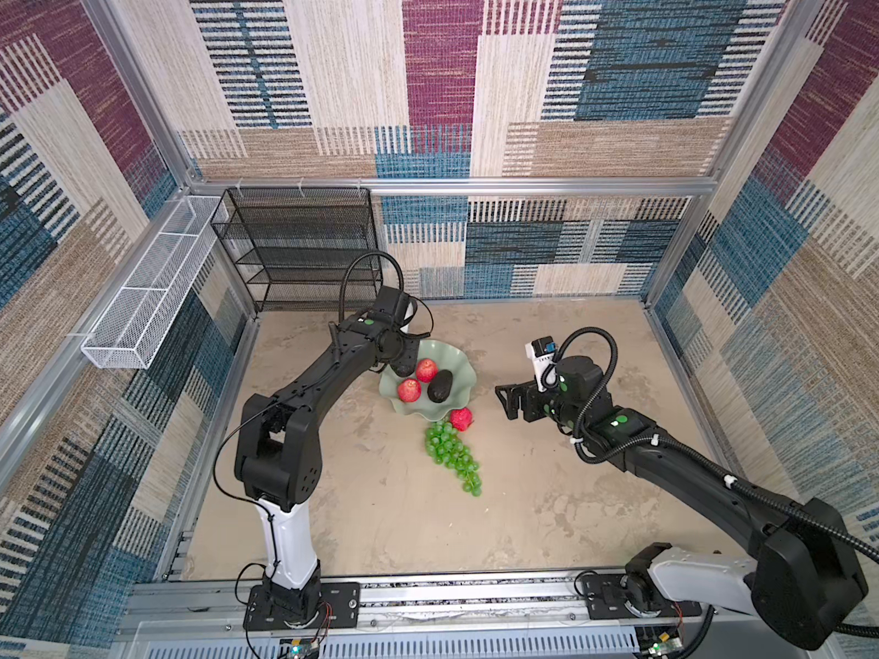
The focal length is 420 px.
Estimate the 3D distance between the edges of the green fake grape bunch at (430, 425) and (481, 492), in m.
0.176
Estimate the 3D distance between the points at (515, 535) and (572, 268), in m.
0.739
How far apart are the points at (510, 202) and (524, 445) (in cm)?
58.7
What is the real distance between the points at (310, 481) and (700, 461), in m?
0.494
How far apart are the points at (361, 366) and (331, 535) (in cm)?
40.6
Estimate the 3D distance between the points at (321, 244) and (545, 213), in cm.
59.2
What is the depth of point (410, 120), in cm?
86.4
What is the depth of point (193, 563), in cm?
80.2
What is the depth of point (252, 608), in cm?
74.4
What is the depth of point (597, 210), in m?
1.056
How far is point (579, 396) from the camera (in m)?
0.639
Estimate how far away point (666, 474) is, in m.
0.538
